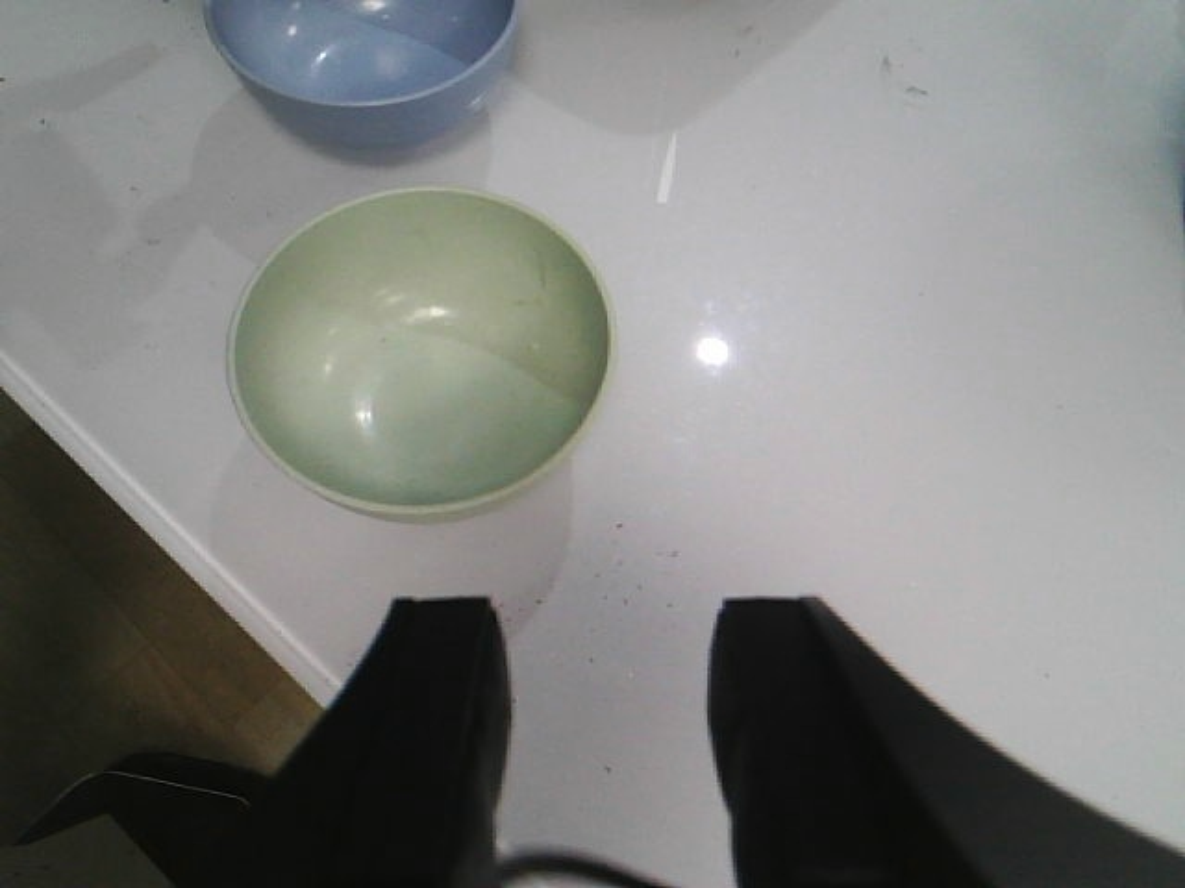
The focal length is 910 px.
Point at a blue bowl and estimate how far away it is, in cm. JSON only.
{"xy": [361, 56], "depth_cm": 46.7}
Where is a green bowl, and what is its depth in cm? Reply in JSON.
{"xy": [423, 350], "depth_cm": 37.1}
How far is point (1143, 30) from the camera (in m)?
0.505
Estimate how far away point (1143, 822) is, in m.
0.316
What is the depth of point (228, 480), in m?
0.357
